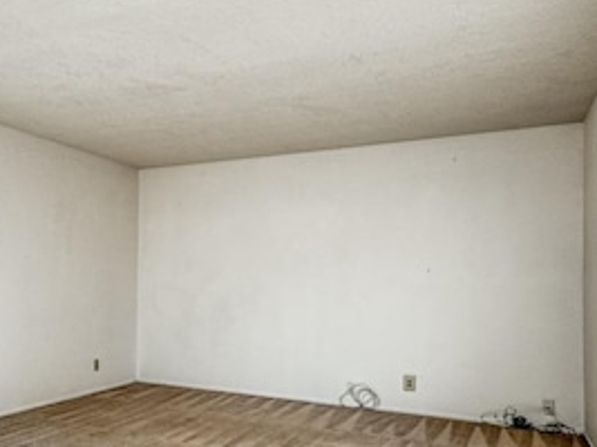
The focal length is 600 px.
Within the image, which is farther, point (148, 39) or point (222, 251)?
point (222, 251)

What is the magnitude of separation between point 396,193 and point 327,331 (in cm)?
143

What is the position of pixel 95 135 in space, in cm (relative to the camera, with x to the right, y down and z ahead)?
(-182, -78, 510)

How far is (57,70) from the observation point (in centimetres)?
354

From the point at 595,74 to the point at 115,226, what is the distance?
14.2 ft

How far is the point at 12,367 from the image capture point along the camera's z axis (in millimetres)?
4691

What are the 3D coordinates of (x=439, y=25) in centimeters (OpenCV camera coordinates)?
(66, -98, 327)

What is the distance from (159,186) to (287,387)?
8.38ft

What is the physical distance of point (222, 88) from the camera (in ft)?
13.2

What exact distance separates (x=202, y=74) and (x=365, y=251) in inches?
104

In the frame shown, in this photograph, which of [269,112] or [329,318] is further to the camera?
[329,318]

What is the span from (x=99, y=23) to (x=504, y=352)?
4.15 metres

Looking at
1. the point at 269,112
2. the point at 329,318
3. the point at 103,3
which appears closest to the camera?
the point at 103,3

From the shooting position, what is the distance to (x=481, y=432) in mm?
4982

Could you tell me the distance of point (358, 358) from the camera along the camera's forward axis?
5.73m

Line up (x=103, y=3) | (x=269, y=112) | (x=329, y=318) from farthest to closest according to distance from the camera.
(x=329, y=318) > (x=269, y=112) > (x=103, y=3)

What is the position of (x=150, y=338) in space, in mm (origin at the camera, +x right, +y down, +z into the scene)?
(-1677, 1289, 6465)

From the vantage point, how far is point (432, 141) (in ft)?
18.7

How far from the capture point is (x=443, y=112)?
16.0 feet

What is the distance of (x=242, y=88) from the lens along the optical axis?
4.06m

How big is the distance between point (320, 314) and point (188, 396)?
1.52 meters

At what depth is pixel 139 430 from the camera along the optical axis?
175 inches

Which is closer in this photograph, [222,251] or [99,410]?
[99,410]
